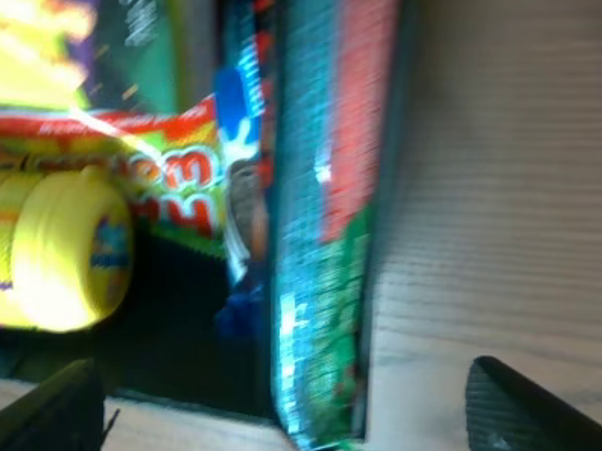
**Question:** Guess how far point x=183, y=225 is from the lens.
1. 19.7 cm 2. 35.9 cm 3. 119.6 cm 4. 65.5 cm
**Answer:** 1.

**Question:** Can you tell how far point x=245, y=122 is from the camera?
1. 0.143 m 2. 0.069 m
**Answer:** 1.

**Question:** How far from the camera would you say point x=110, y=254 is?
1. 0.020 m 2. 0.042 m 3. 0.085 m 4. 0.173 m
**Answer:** 4.

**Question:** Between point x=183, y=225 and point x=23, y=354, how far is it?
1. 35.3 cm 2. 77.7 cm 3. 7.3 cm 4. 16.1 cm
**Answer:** 3.

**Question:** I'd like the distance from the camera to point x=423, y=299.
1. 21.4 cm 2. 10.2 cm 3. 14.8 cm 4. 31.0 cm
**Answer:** 1.

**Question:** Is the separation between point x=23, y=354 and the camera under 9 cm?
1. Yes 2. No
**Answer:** 2.

